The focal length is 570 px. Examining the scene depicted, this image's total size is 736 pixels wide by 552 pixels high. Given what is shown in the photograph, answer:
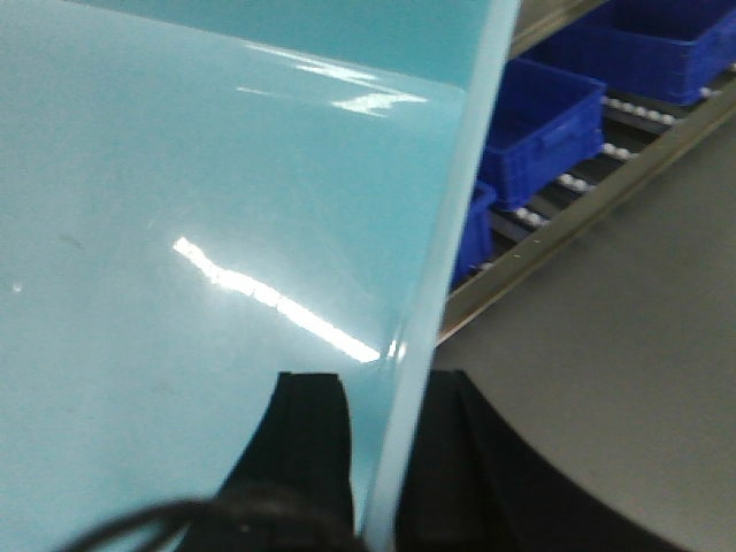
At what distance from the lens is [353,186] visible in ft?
0.682

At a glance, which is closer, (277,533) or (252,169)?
(277,533)

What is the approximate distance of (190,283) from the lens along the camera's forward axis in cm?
19.7

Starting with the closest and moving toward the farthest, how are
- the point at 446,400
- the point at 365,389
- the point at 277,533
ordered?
the point at 277,533 < the point at 446,400 < the point at 365,389

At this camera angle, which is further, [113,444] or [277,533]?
[113,444]

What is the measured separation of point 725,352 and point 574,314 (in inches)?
12.38

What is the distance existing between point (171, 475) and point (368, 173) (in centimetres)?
12.3

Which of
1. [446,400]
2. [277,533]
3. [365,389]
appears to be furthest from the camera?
[365,389]

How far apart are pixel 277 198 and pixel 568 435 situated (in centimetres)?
112.0

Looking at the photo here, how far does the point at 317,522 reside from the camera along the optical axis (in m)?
0.076

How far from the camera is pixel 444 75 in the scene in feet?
0.714

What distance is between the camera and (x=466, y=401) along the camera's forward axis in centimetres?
10.2

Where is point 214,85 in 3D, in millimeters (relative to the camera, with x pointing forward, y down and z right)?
(213, -64, -57)

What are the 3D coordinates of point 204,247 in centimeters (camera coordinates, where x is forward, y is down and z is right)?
(19.9, -0.3, -5.7)

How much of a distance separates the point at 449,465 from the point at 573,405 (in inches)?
47.55

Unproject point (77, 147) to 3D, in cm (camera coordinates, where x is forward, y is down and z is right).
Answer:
(20.7, -4.0, -10.5)

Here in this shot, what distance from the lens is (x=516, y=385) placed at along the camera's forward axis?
1.249 metres

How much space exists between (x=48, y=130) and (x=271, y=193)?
87mm

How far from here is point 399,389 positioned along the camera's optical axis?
0.107 metres

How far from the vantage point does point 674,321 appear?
1.323 m

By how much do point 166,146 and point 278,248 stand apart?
2.21 inches

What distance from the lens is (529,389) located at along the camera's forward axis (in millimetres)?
1235
